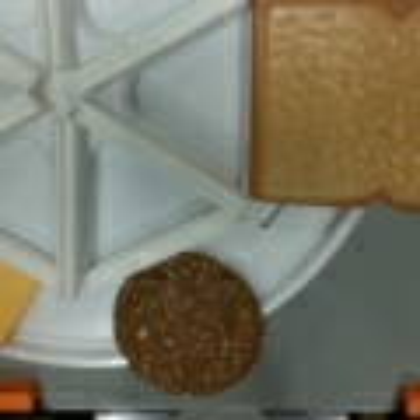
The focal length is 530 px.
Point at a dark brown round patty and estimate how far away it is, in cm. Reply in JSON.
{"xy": [187, 323], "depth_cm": 25.5}
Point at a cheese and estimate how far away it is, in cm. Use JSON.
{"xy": [19, 292], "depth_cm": 25.1}
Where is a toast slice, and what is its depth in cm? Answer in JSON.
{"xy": [337, 120], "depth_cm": 20.7}
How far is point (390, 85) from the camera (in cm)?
19.8
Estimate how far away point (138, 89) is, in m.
0.22
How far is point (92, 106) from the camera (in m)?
0.21
